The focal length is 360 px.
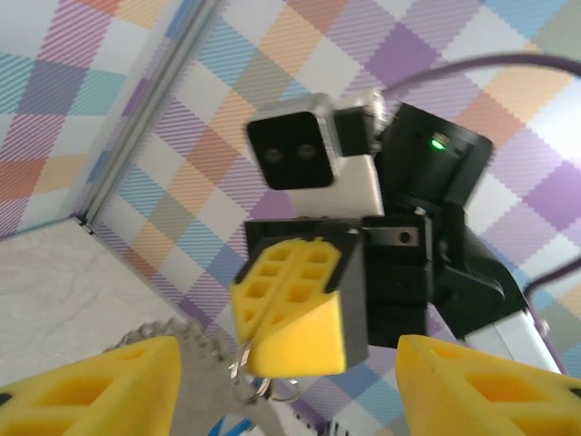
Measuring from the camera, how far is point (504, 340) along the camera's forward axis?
0.267m

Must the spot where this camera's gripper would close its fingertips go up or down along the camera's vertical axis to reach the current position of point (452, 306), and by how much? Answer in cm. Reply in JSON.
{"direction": "down", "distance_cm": 2.6}

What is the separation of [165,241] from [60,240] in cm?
20.7

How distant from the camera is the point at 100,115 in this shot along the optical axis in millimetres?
645

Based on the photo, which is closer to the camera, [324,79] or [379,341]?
[379,341]

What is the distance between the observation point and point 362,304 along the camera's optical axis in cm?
15.7

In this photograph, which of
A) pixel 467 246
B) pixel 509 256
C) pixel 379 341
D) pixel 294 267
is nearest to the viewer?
pixel 294 267

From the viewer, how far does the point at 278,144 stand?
17.6 cm

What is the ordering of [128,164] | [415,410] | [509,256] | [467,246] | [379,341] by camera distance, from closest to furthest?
[415,410] < [379,341] < [467,246] < [509,256] < [128,164]

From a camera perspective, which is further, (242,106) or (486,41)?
(242,106)

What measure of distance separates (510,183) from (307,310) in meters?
0.605

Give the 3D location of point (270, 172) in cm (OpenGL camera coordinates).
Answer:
(-0.8, 2.5, -18.9)

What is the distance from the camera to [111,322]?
642 mm

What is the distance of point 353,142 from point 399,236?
0.054 metres

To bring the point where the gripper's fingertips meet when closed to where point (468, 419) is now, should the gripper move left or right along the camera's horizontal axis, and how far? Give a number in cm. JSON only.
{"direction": "right", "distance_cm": 3.0}

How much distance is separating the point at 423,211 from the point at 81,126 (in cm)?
61.1

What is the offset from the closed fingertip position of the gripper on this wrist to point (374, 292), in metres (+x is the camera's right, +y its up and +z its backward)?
(0.045, -0.003, -0.092)

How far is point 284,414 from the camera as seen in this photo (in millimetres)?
734

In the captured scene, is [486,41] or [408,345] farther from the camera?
[486,41]

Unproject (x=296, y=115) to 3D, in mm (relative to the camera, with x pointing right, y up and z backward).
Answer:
(5, 47, -163)

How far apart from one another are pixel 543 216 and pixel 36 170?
86.8 centimetres

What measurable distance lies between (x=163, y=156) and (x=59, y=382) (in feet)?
2.436

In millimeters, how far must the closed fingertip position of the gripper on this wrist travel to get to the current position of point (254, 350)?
34

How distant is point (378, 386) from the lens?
76.2cm

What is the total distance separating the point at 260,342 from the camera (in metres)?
0.124

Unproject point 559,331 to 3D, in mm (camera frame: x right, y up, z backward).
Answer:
(498, -203, -640)

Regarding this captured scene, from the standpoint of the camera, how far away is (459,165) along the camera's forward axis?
232mm
